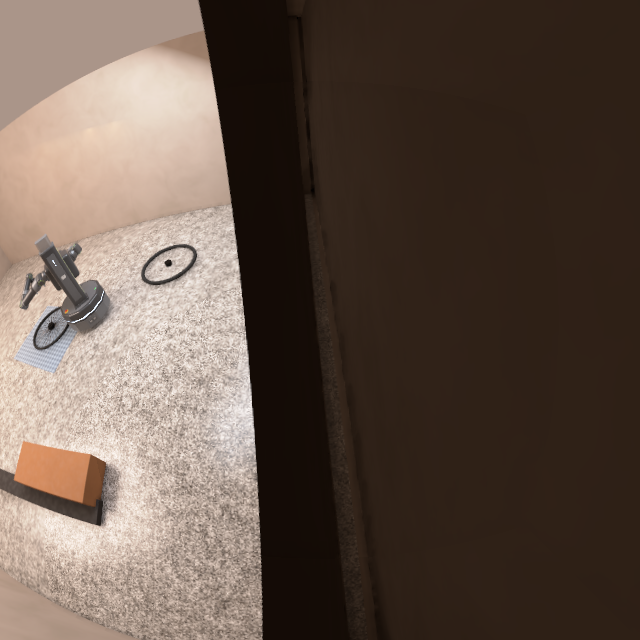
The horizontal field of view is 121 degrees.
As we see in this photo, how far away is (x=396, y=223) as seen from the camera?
1.537ft

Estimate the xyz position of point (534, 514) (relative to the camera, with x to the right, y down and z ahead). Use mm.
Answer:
(158, 143, 152)

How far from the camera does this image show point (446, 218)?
0.287 m

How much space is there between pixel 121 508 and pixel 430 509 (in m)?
1.946

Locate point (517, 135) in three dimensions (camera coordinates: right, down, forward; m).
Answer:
(0.132, -0.123, 0.147)

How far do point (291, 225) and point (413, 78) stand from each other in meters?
0.348

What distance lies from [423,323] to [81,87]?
14.586ft

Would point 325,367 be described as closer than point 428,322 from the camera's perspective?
No

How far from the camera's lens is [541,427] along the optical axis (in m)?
0.160

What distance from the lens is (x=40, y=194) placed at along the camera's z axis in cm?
292.8

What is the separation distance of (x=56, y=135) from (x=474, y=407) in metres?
4.923

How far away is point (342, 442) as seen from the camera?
1.675 meters

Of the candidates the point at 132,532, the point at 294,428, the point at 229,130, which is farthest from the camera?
the point at 132,532

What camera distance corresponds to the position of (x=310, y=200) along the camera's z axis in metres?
3.612

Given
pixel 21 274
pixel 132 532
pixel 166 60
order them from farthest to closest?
1. pixel 21 274
2. pixel 166 60
3. pixel 132 532

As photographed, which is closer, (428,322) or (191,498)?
(428,322)

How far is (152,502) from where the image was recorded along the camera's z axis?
1417mm

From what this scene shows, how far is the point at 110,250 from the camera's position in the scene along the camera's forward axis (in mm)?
3306

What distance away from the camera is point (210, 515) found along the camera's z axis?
1.393 meters

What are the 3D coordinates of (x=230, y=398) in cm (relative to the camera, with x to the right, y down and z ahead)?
(-59.0, 51.7, 189.9)

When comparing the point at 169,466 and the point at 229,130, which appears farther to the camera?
the point at 169,466

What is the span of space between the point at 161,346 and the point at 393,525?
85.35 inches

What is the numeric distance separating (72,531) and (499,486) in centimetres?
243.1
